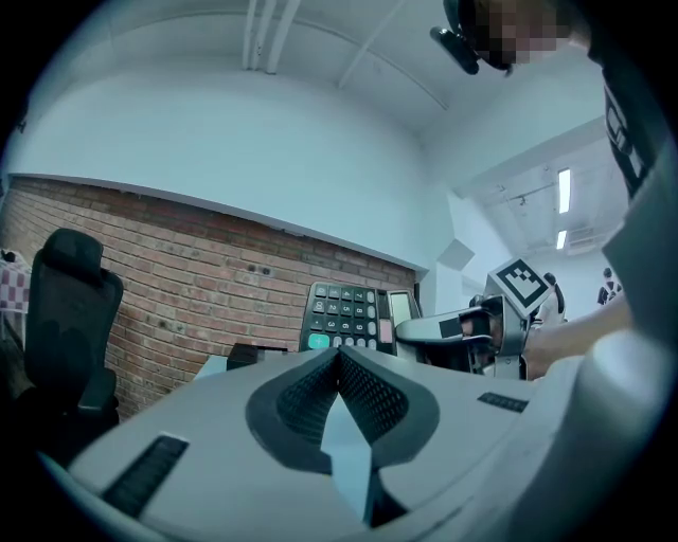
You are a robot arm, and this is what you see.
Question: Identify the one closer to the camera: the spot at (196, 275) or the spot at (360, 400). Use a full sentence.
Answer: From the camera's viewpoint, the closer of the spot at (196, 275) and the spot at (360, 400) is the spot at (360, 400).

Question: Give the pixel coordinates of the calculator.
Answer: (346, 317)

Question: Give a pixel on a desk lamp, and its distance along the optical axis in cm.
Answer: This photo doesn't show any desk lamp.

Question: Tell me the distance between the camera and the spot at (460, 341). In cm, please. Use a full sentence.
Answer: Relative to the camera, the spot at (460, 341) sits at a depth of 13.7 cm.

